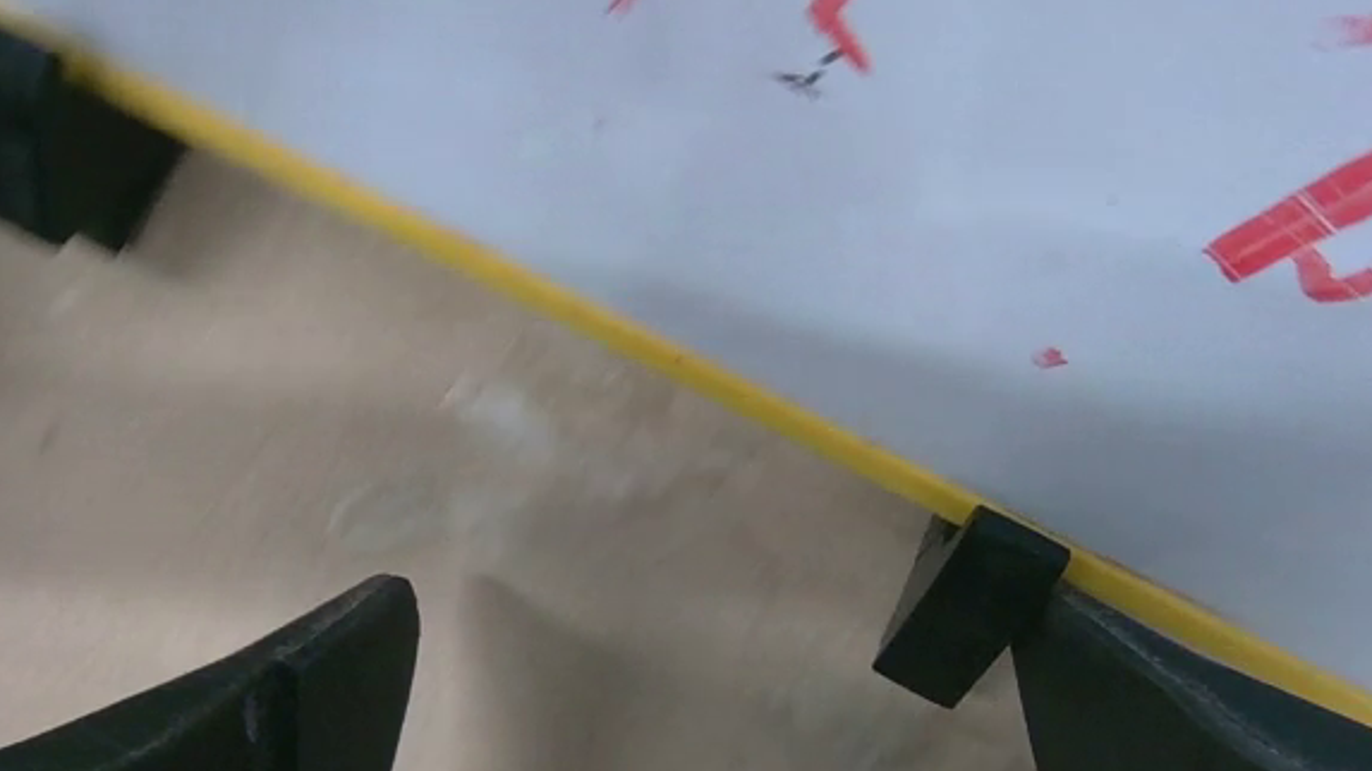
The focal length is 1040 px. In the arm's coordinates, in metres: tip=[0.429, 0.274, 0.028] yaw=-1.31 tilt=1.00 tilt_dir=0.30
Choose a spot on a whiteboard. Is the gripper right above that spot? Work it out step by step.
Whiteboard: at (1179, 199)
Spot straight below the gripper: (720, 597)
Offset right in the picture ≈ 0.066 m
Offset up in the picture ≈ 0.055 m
Picture right, in the arm's axes = (cos(yaw), sin(yaw)) = (cos(-1.31), sin(-1.31)) = (0.258, -0.966)
Picture up, in the arm's axes = (-sin(yaw), cos(yaw)) = (0.966, 0.258)
Move = offset right × picture right + offset up × picture up = 0.066 × (0.258, -0.966) + 0.055 × (0.966, 0.258) = (0.070, -0.050) m
New position = tip + move = (0.429, 0.274) + (0.070, -0.050) = (0.499, 0.224) m
Length of the move = √(0.070² + (-0.050)²) = 0.086 m
Lined up (within 0.02 m)? 0.086 ≥ 0.02, so no
